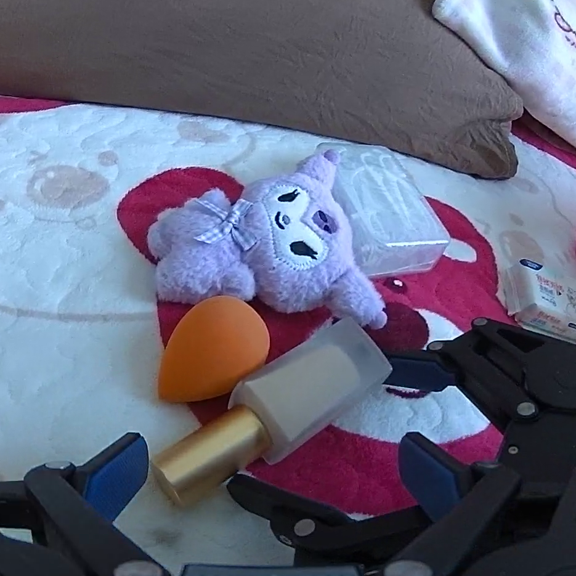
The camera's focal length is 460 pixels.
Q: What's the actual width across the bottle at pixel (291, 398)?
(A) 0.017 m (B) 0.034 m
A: B
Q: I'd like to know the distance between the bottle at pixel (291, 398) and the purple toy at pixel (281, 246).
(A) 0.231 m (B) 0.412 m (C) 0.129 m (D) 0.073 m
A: D
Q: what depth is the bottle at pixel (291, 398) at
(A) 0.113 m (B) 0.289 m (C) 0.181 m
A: C
